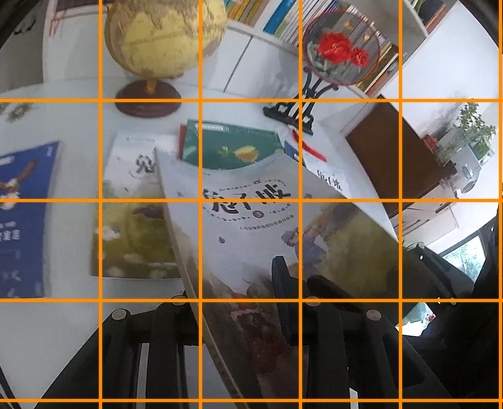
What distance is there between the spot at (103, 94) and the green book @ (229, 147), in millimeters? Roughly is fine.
Approximately 297 mm

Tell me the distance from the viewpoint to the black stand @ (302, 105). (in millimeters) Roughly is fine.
Approximately 477 mm

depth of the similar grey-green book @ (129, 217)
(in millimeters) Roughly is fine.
Approximately 208 mm

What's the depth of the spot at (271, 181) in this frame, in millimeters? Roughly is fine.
Approximately 226 mm

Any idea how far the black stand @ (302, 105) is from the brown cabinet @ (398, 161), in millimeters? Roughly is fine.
Approximately 364 mm

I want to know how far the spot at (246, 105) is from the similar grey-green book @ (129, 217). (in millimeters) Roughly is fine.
Approximately 397 mm

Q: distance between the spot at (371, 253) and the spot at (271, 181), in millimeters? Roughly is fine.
Approximately 131 mm

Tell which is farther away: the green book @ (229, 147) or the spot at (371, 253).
The green book @ (229, 147)

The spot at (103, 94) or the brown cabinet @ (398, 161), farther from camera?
The brown cabinet @ (398, 161)

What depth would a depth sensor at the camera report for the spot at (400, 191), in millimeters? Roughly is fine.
Approximately 522 mm

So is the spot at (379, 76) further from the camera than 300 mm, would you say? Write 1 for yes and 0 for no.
1

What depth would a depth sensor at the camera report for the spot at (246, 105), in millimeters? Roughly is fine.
Approximately 474 mm

